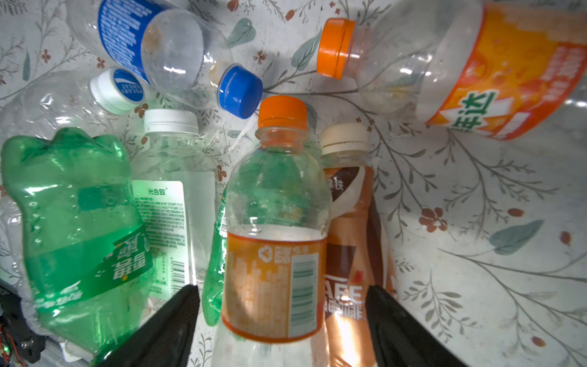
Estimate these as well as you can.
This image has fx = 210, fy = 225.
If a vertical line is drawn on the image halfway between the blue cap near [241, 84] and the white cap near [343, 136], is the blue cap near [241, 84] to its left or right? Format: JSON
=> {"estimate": "left"}
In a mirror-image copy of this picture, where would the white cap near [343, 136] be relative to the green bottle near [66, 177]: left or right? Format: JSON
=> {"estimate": "left"}
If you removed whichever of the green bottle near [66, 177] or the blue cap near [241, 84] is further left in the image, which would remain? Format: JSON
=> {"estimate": "the blue cap"}
